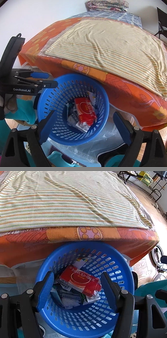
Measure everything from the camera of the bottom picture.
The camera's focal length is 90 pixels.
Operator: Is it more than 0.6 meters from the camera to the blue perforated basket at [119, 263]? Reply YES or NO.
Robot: NO.
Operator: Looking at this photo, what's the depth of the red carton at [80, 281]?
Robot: 0.333 meters.
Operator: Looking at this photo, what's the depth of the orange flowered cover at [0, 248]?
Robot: 0.123 meters.
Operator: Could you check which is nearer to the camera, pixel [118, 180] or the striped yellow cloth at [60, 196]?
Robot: The striped yellow cloth at [60, 196].
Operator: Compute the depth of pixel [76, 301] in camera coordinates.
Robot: 0.372 meters.
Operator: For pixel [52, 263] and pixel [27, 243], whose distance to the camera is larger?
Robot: Pixel [52, 263].
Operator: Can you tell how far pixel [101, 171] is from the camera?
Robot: 0.341 meters.
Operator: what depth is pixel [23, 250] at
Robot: 0.166 meters.
